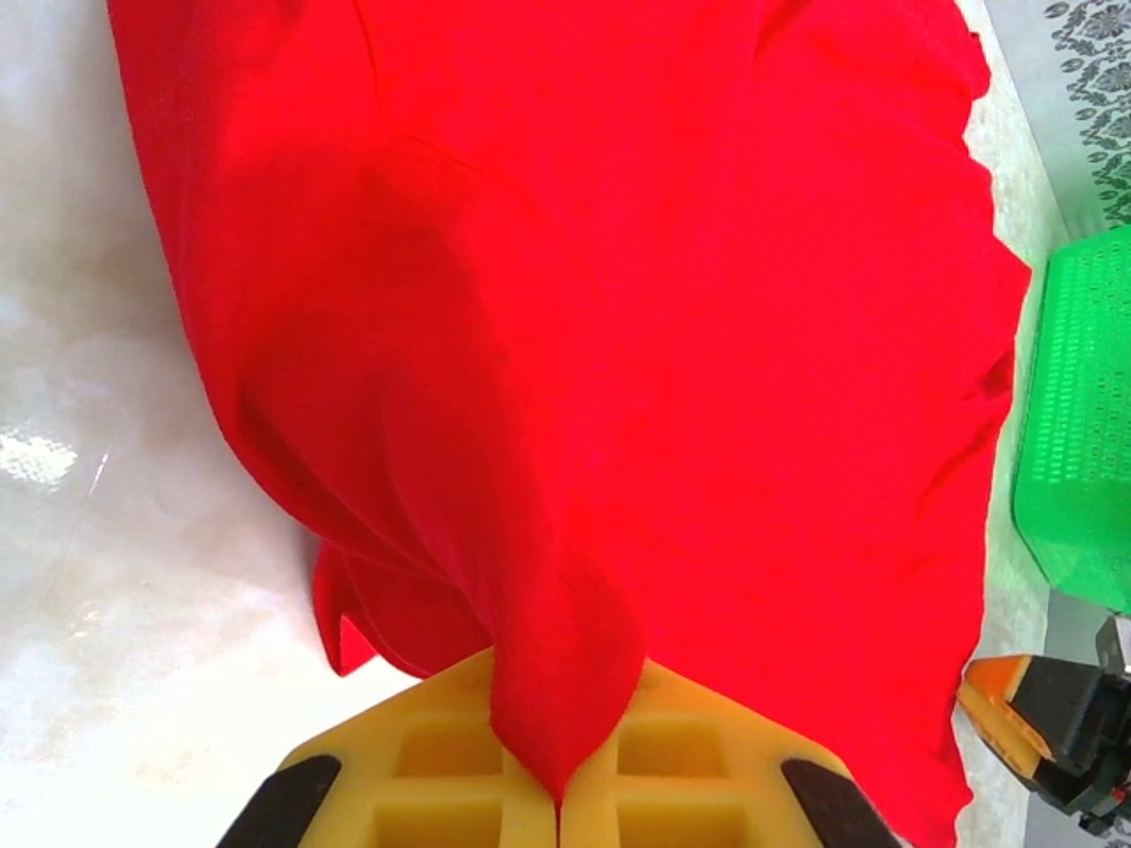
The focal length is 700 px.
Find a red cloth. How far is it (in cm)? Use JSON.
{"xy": [713, 225], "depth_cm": 28.3}
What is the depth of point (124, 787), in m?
0.15
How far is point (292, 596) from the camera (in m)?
0.17
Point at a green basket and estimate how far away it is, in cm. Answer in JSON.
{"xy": [1073, 469], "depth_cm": 55.7}
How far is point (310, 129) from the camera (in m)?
0.15
